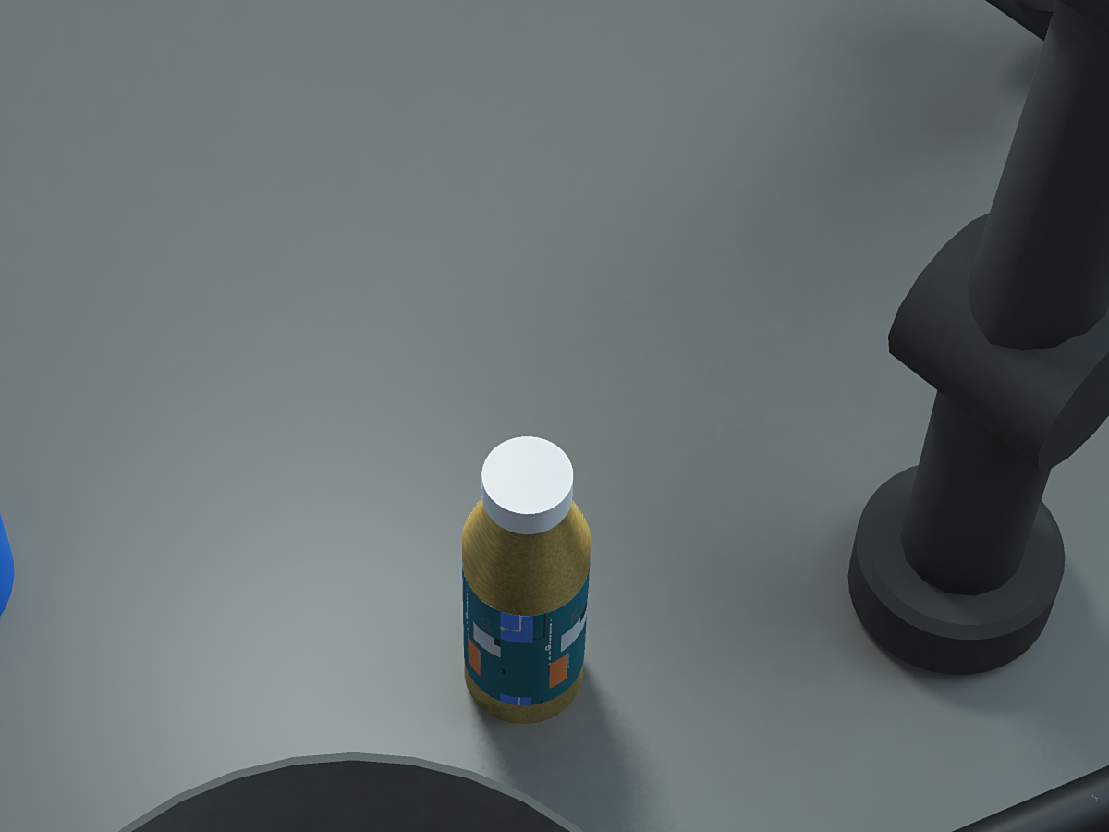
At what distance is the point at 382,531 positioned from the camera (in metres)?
1.013

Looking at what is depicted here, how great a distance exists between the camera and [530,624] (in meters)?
0.906

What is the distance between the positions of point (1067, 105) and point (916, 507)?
0.740 ft

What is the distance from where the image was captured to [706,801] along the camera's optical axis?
3.126 feet

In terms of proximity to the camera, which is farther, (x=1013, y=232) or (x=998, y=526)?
(x=998, y=526)

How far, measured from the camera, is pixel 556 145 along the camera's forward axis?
1120 millimetres

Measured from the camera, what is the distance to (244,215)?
1.096 meters

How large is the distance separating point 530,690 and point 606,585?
2.79 inches

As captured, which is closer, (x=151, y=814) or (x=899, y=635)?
(x=151, y=814)

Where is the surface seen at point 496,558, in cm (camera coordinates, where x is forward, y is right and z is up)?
(88.3, -1.9, -4.8)

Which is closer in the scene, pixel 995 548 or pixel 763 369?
pixel 995 548

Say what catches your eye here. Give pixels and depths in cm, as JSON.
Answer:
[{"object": "bottle", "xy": [525, 584], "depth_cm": 88.6}]

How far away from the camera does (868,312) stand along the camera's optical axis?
107.4 cm

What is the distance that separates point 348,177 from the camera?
1108mm

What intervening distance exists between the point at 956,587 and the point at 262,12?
0.416 m

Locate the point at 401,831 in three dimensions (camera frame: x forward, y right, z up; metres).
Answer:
(0.922, -0.053, -0.145)

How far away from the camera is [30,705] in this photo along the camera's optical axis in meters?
0.969

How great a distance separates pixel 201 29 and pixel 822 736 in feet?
1.390
